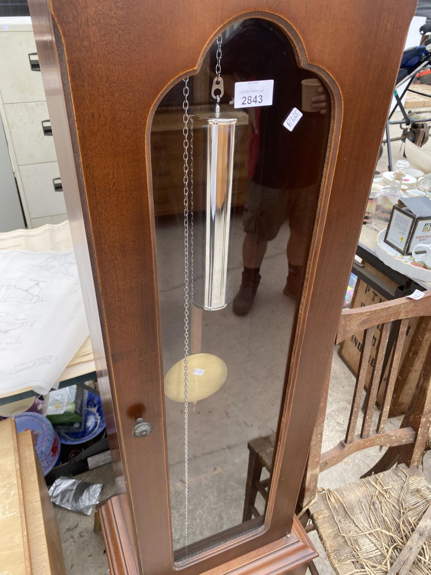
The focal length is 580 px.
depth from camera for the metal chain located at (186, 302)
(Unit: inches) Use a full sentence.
The metal chain located at (186, 302) lies at roughly 35.6 inches from the camera.
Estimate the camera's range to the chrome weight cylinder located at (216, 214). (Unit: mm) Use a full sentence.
In this image, the depth of the chrome weight cylinder located at (216, 214) is roughly 848 millimetres.
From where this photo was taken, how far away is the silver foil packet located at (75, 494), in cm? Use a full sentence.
Relative to the camera, the silver foil packet located at (75, 494) sits at a depth of 166.7 centimetres.
